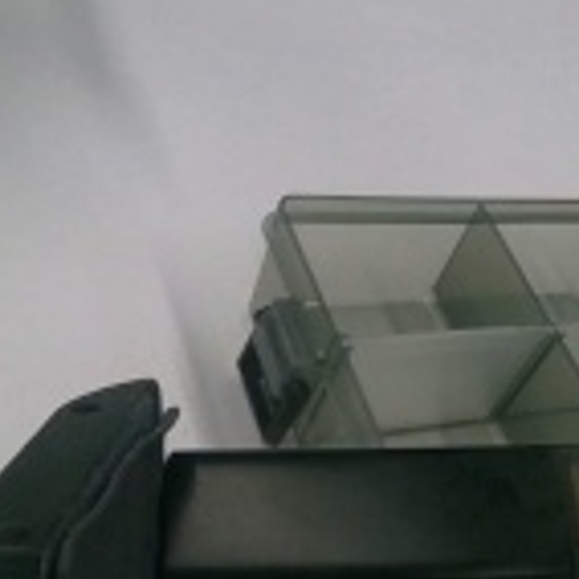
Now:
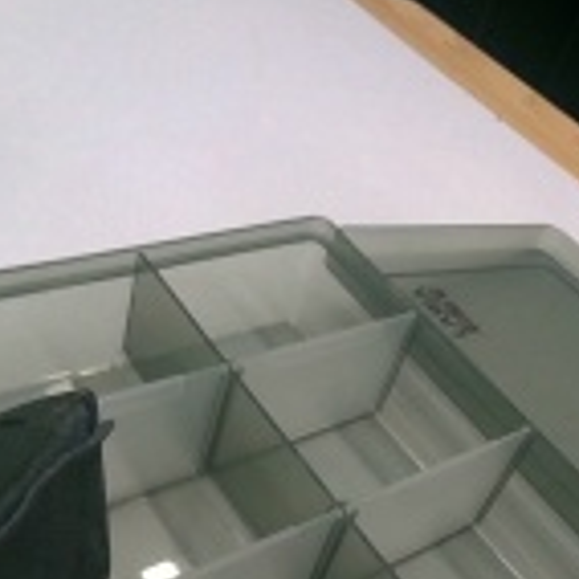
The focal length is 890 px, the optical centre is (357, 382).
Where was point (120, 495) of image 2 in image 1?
[420, 421]
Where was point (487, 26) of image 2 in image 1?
out of view
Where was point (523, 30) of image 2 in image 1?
out of view
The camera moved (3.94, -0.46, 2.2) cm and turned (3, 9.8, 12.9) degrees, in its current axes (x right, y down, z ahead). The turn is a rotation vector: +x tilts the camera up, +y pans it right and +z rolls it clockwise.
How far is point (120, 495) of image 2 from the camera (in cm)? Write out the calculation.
Same point in image 1: (420, 421)
Lens distortion: small
Without the rotation = (420, 421) rotated by (-3, -9.8, -12.9) degrees = (281, 470)
Shift in x = 281 − 120 = 161 px
Pixels from centre = 281 − 357 = -76 px
Depth = (focal length × move right − pixels from centre × move ahead) ÷ shift = (890 × 3.94 − (-76) × 2.2) ÷ 161 = (3506.6 − (-167.2)) ÷ 161 = 3673.8 ÷ 161 = 22.8 cm
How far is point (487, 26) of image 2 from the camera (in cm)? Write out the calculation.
Same point in image 1: out of view, so can't triangulate
Depth by eye ≈ 153.2 cm
